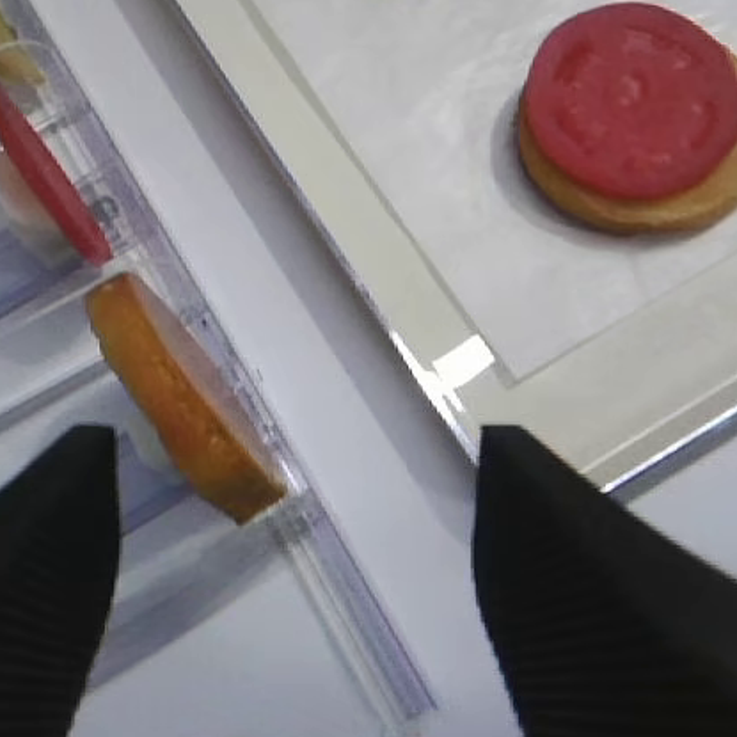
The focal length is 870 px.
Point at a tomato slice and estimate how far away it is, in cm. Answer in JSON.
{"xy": [634, 91], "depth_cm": 34.3}
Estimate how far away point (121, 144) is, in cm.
39.7
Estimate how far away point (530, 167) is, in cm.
35.4
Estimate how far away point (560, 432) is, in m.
0.328
